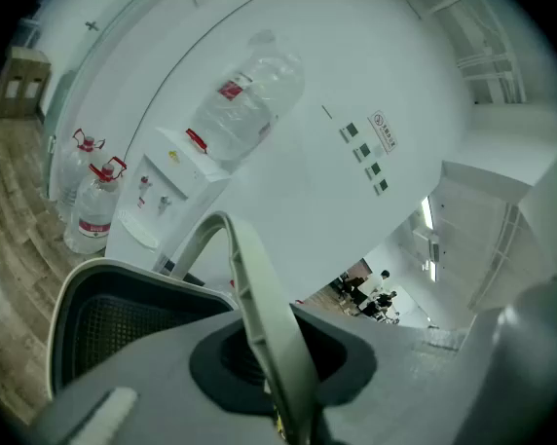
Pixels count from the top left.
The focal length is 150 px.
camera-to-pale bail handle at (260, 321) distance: 6.9cm
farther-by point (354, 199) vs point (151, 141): 45.5cm
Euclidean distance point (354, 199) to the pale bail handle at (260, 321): 87.2cm
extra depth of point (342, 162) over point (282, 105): 26.8cm
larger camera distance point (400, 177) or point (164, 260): Point (400, 177)
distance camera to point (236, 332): 6.6cm
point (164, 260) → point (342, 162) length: 108.5cm
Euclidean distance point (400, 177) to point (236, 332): 111.4cm
